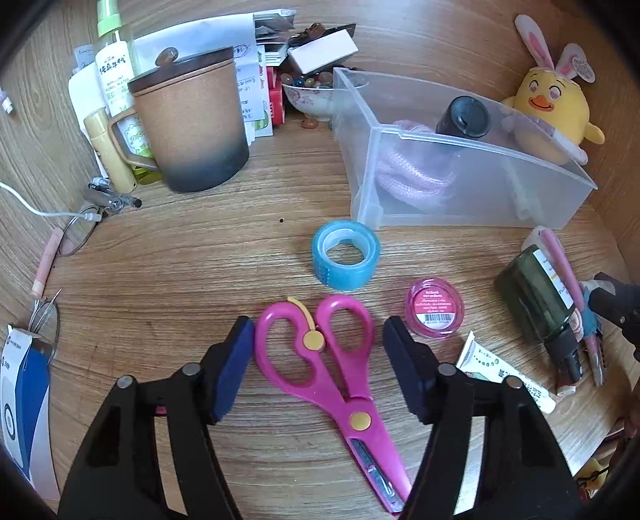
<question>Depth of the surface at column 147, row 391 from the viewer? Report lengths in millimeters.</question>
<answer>Its depth is about 62 millimeters.</answer>
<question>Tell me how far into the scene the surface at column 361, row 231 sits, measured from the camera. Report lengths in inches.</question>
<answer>Roughly 5.7 inches.</answer>
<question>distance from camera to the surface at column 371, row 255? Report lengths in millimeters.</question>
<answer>Its depth is about 133 millimeters.</answer>
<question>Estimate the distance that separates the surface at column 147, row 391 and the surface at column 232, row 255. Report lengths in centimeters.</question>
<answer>Around 10.5 centimeters, point to point.</answer>
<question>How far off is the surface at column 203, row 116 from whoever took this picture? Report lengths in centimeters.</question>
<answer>It's about 14.2 centimeters away.</answer>
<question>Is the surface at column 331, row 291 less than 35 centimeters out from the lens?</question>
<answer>yep</answer>
